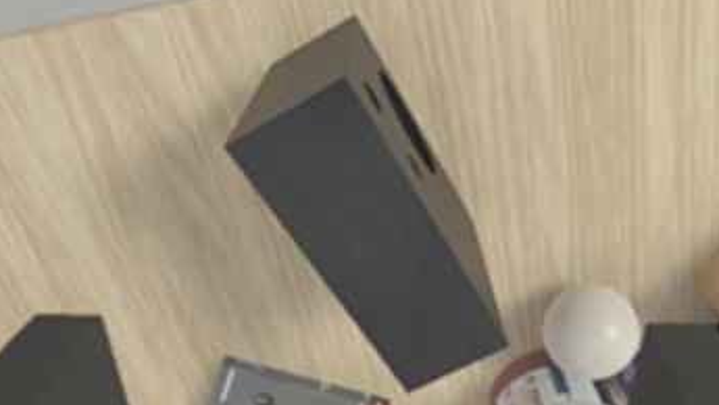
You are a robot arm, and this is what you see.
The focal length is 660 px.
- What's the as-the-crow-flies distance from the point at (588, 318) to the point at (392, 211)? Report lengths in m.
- Approximately 0.138 m.
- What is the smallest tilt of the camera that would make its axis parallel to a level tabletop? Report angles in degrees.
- Approximately 65 degrees.
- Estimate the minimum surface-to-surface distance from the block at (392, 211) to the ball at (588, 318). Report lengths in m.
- Approximately 0.053 m.
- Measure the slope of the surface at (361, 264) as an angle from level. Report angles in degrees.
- Approximately 0 degrees.
